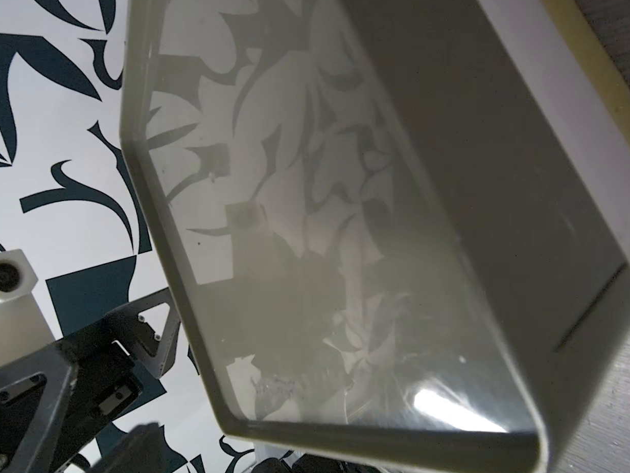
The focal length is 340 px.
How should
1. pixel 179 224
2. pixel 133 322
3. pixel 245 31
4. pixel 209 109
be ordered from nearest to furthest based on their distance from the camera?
pixel 245 31 → pixel 209 109 → pixel 179 224 → pixel 133 322

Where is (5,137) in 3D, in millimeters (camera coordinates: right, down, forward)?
(-448, -133, 495)

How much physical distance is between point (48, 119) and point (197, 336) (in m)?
0.511

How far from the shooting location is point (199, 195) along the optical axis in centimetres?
16.7

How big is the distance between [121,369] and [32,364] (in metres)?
0.113

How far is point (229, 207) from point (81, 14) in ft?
1.969

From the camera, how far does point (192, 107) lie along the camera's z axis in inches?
5.81

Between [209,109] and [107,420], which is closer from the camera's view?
[209,109]

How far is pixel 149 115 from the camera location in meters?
0.183

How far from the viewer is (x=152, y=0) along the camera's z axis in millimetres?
136

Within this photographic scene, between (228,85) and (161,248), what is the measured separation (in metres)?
0.132

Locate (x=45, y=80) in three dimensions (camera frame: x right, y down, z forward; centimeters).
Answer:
(-40.7, -21.9, 51.9)

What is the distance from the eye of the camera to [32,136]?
51.4cm

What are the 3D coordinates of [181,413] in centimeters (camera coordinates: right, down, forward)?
(-27.1, 33.5, 68.8)

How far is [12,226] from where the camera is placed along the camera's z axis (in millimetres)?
506

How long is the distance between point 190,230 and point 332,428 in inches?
4.59

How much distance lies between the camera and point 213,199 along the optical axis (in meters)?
0.157

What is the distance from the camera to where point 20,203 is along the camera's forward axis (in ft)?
1.672

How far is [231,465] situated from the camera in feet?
2.548

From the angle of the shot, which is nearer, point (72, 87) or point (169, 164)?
point (169, 164)

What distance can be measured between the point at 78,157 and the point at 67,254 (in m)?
0.147

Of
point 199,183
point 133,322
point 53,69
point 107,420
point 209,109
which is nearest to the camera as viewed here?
point 209,109

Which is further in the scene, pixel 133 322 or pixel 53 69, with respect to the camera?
pixel 53 69
